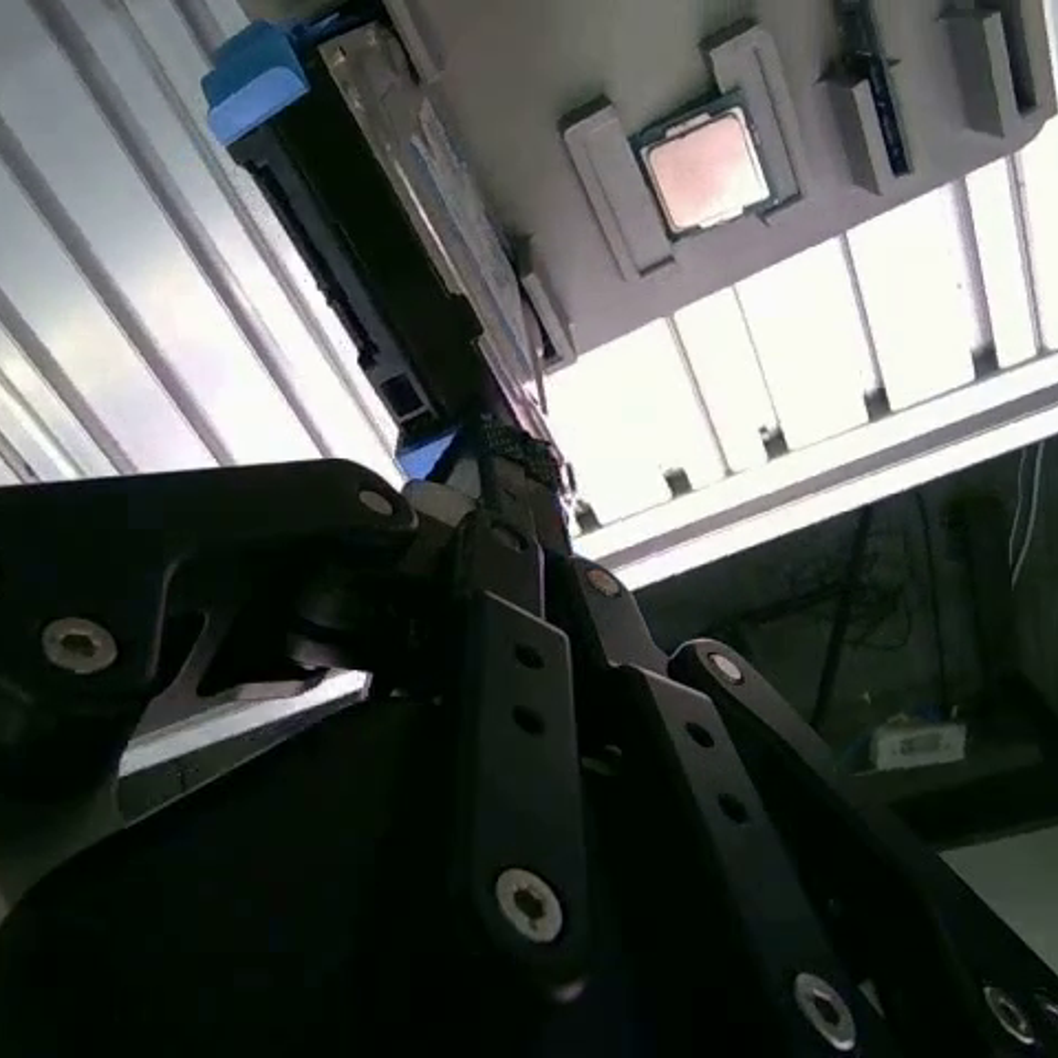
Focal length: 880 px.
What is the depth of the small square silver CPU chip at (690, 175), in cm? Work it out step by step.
Actual size ≈ 3.3 cm
Opposite edges: (653, 188), (758, 153)
Size in the image = √((758 - 653)² + (188 - 153)²) = 111 px
Depth = focal length · actual size / size in the image = 880 · 3.3 / 111 = 26.2 cm
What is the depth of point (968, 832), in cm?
163.7
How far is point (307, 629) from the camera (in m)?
0.106
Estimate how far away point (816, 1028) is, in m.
0.062
